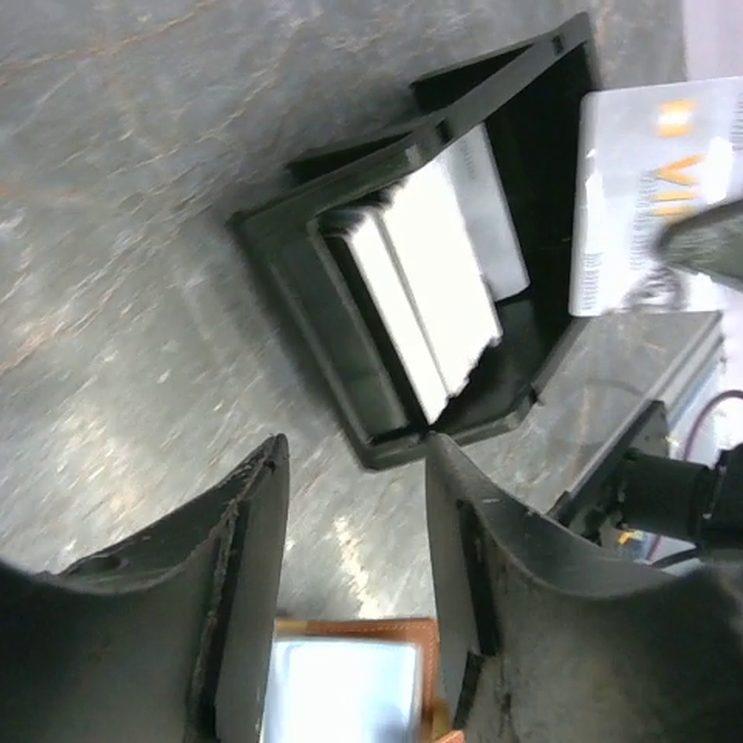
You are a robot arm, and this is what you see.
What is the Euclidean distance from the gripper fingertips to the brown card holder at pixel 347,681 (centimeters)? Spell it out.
Fifteen centimetres
